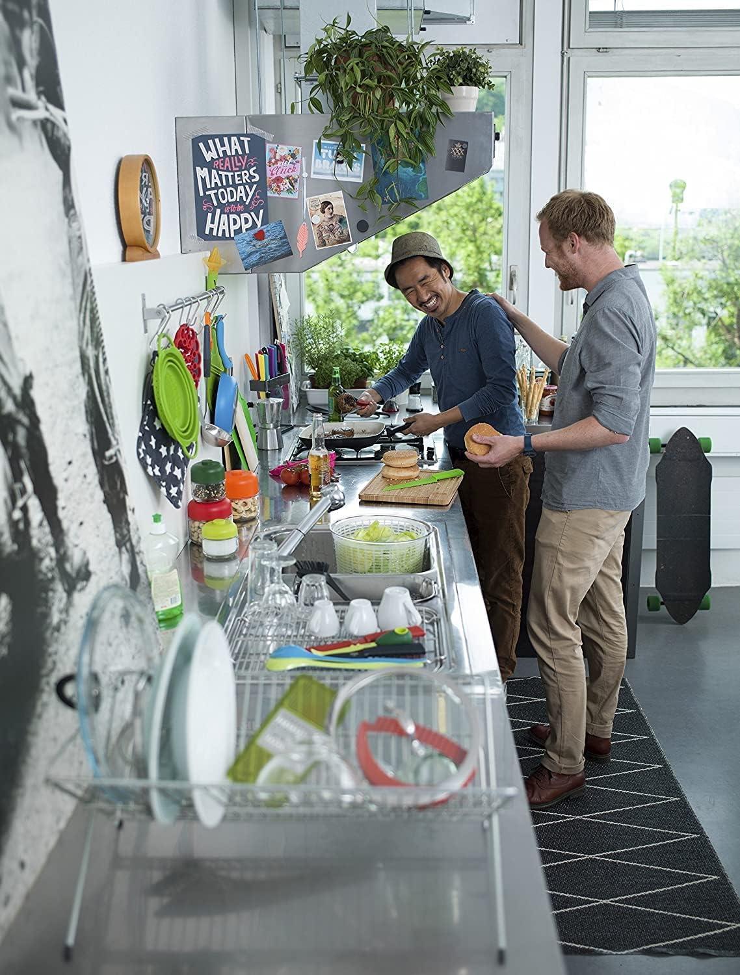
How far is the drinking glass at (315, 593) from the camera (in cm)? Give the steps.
Edges: (307, 574), (307, 618)
True size across the view ≈ 8.4 cm
Size in pixels = 618 - 574 = 44 px
Focal length ≈ 990 px
Depth = focal length · true size / size in pixels = 990 · 8.4 / 44 = 189.0 cm
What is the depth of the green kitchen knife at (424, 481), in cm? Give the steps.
Edges: (385, 490), (463, 471)
True size across the view ≈ 22.9 cm
Size in pixels = √((463 - 385)² + (490 - 471)²) = 80 px
Depth = focal length · true size / size in pixels = 990 · 22.9 / 80 = 283.4 cm
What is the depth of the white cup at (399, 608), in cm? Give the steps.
Edges: (376, 615), (420, 615)
True size across the view ≈ 7.9 cm
Size in pixels = 420 - 376 = 44 px
Depth = focal length · true size / size in pixels = 990 · 7.9 / 44 = 177.8 cm
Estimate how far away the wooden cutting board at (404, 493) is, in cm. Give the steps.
Edges: (360, 491), (459, 488)
True size across the view ≈ 27.5 cm
Size in pixels = √((459 - 360)² + (491 - 488)²) = 99 px
Depth = focal length · true size / size in pixels = 990 · 27.5 / 99 = 275.0 cm
